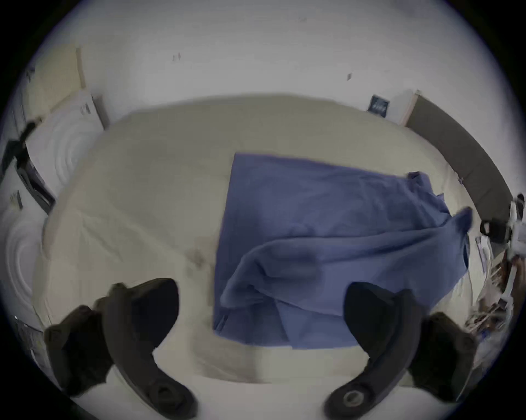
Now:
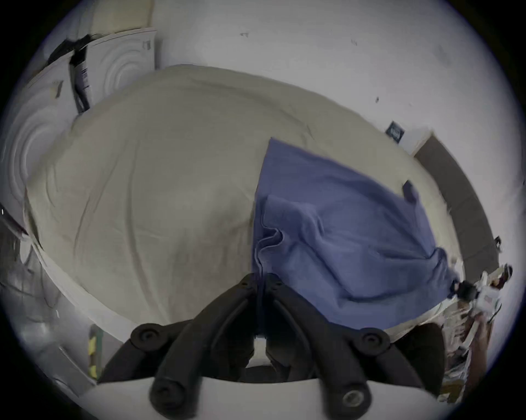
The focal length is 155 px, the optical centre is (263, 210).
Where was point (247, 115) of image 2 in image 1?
[166, 204]
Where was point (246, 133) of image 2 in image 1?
[164, 250]
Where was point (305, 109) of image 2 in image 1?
[255, 135]
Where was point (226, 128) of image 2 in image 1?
[143, 247]
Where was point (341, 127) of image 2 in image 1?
[311, 141]
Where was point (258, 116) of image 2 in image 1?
[179, 198]
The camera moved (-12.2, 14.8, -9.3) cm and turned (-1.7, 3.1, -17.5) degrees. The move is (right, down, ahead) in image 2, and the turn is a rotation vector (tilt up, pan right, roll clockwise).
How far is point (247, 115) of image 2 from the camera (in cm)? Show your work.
Match in image 1: (166, 204)
Lens distortion: too large to triangulate
Depth by eye ~ 30.5 cm
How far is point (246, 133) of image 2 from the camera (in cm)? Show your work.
Match in image 1: (164, 250)
Lens distortion: too large to triangulate
Depth by eye ~ 26.6 cm
